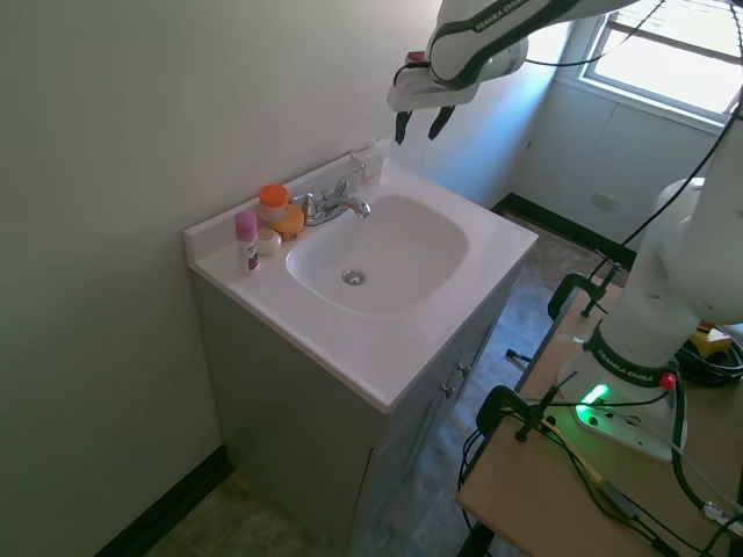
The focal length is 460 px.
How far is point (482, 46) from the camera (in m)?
0.66
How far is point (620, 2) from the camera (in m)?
0.58
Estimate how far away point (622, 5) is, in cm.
58.8
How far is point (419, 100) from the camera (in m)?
0.89
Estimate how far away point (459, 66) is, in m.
0.69
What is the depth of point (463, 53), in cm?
68.1
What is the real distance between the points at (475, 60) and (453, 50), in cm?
3.8
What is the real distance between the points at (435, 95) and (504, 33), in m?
0.27
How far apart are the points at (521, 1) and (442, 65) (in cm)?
14.1
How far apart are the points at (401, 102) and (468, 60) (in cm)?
21.0
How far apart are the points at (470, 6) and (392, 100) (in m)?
0.20
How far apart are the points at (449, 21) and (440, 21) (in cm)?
2.1
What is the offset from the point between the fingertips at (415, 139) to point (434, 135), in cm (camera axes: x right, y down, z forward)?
4.4, -1.1, 0.1
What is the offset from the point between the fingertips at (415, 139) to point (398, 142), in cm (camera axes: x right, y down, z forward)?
-3.8, 1.4, -3.0
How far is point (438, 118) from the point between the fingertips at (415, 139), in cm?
6.6
